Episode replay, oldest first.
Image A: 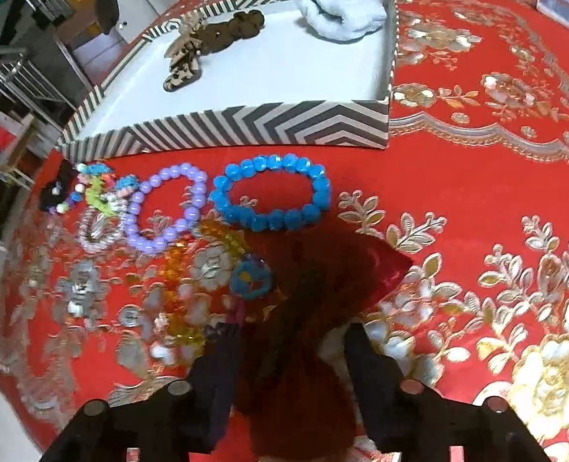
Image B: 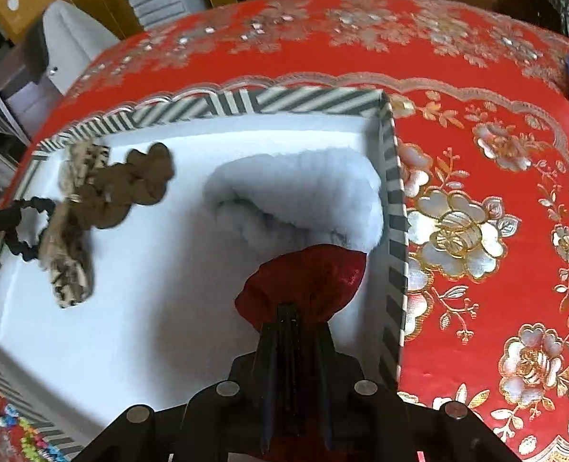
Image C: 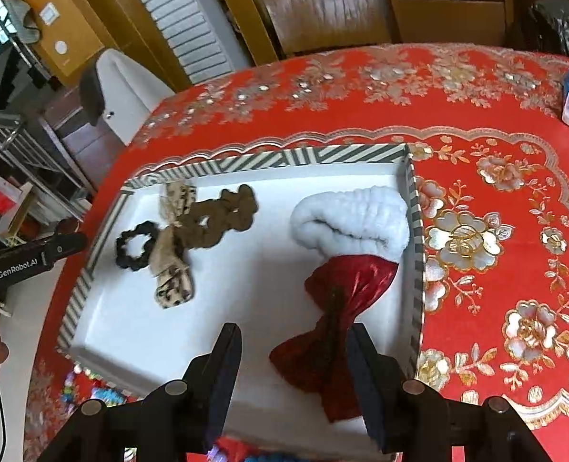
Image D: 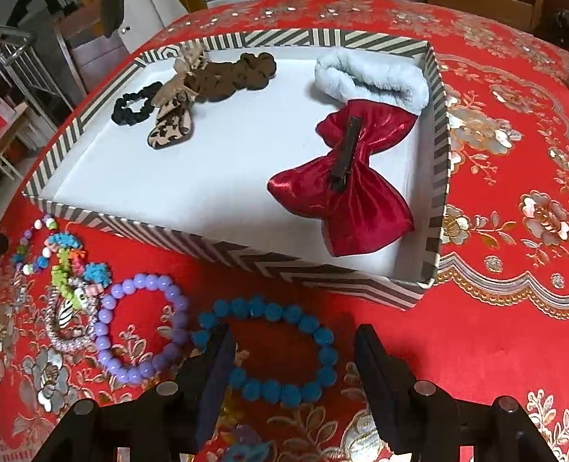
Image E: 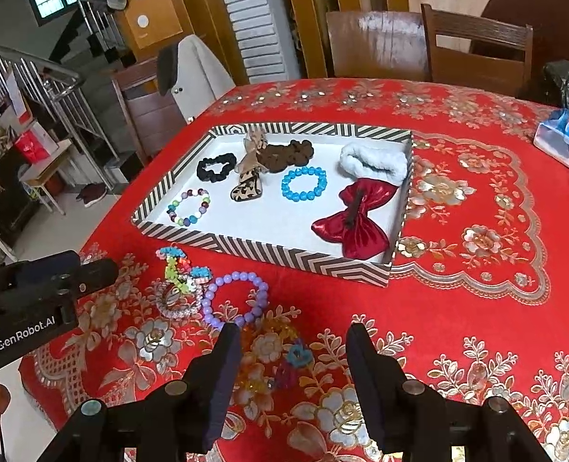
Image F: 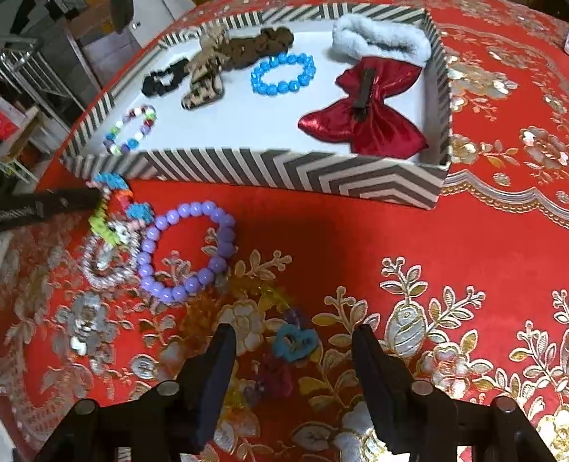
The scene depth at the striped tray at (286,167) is 15.1 cm.
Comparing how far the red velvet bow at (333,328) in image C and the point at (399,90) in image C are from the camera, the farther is the point at (399,90) in image C.
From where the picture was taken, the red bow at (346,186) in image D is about 15.5 cm away.
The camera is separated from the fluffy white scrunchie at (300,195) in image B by 12.4 cm.
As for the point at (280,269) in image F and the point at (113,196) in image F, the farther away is the point at (113,196) in image F.
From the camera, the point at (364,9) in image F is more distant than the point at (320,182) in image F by 7.6 cm.
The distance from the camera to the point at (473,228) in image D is 14.7 cm.
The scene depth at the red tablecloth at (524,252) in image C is 17.3 cm.
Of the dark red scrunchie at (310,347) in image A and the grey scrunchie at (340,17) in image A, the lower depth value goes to the dark red scrunchie.
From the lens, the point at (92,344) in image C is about 25.5 cm away.
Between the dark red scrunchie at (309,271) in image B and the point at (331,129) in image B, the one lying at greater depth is the point at (331,129) in image B.
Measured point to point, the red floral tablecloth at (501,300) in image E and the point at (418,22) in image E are 94.4 cm apart.
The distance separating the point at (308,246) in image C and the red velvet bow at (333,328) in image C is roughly 7.7 cm.
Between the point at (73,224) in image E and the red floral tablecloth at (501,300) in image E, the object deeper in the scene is the point at (73,224) in image E.
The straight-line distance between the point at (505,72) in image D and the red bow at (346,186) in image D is 28.7 cm.
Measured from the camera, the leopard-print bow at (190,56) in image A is 24.2 cm away.
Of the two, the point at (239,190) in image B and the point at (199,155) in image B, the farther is the point at (199,155) in image B.
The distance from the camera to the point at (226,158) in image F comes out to 15.9 cm.
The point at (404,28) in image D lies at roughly 29.8 cm from the camera.
